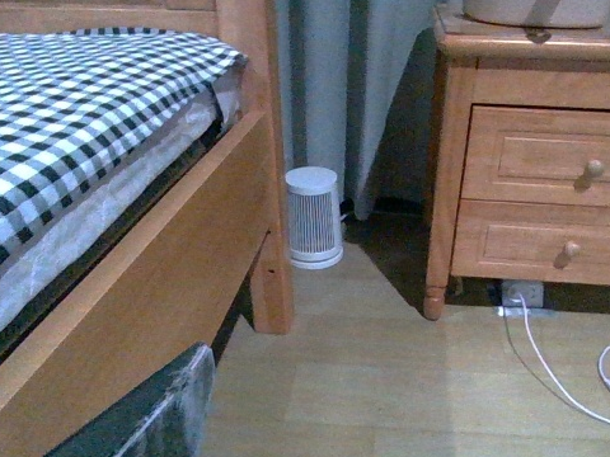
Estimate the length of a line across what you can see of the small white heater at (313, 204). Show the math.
Real size ≈ 19.9 cm
Endpoints: (311, 166), (317, 268)
Size in pixels = sqrt((317 - 311)^2 + (268 - 166)^2) = 102 px
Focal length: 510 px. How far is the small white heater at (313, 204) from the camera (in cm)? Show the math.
Depth = focal length * real size / size in pixels = 510 * 19.9 / 102 = 99.5 cm
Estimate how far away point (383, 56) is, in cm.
104.2
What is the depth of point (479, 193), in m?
0.830
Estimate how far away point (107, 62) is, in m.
0.479
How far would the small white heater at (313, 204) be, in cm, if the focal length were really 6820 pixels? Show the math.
Depth = focal length * real size / size in pixels = 6820 * 19.9 / 102 = 1330.6 cm
